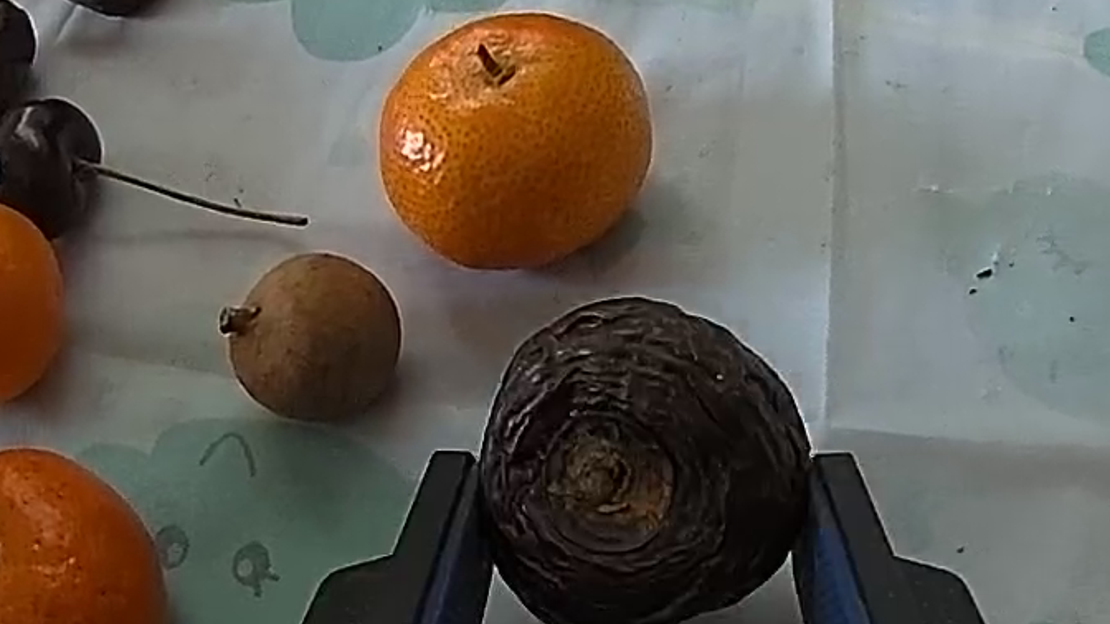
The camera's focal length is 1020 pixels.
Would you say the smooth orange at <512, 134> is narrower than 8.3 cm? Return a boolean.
True

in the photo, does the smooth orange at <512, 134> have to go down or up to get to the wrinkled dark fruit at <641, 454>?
Down

